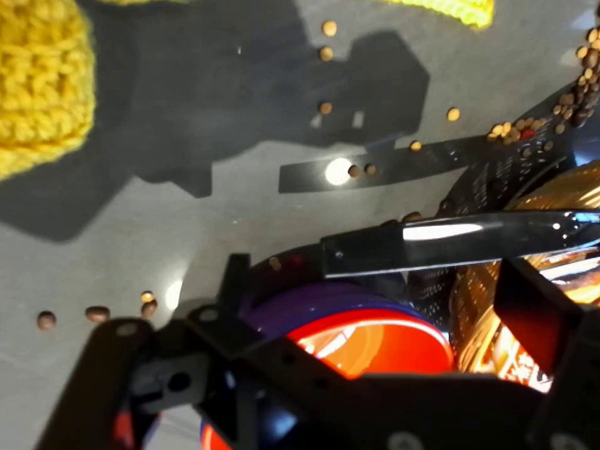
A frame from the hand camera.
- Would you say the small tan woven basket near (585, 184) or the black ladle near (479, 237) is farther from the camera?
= small tan woven basket
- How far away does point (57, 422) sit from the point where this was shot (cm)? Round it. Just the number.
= 8
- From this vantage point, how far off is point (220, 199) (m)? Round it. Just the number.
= 0.21
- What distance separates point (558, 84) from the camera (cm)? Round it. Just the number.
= 25
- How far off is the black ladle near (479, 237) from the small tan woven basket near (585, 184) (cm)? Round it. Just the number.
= 8
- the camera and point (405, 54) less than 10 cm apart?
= No.
